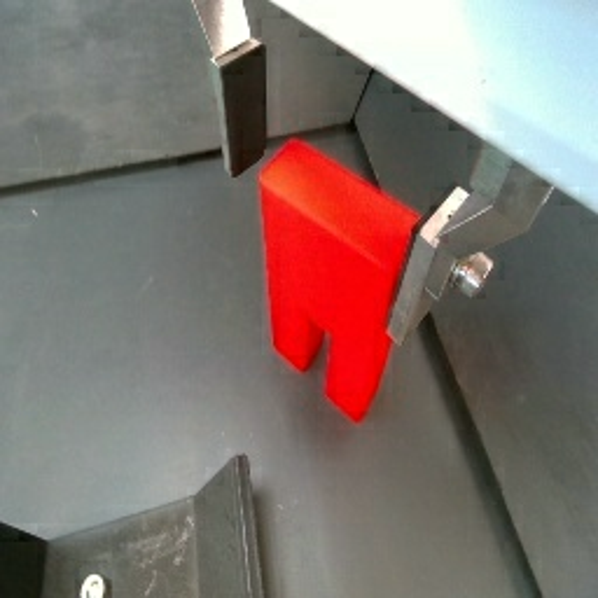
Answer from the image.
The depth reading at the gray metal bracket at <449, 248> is 4.2 inches.
